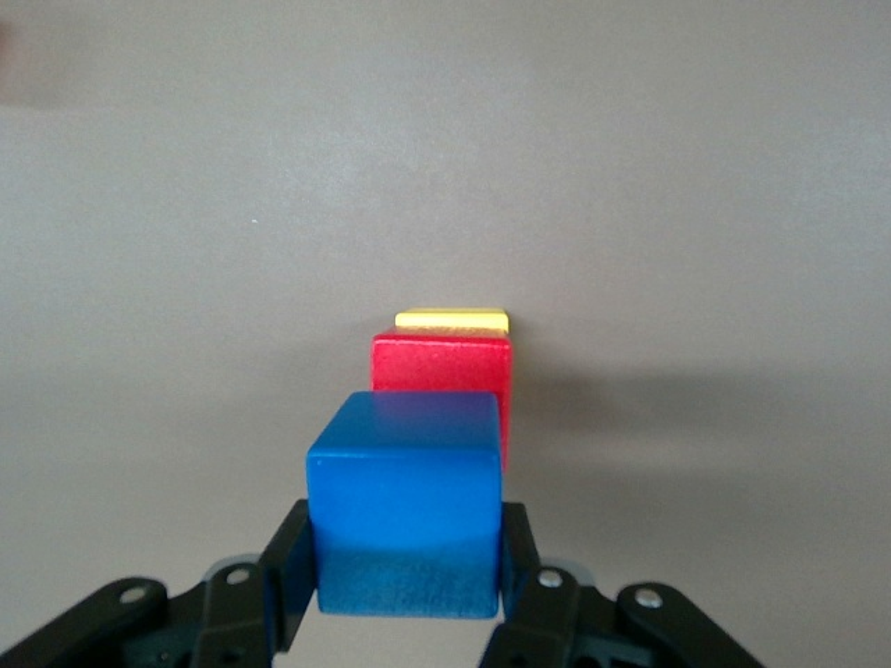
### Does the blue block at (404, 466) have a width larger than 25 mm? (Y/N)
Y

### Looking at this photo, what's the depth of the red block at (460, 361)? Answer in millimeters.
186

### How much distance lies between the blue block at (404, 466) and the red block at (460, 361), point to point? Answer in millimeters.
56

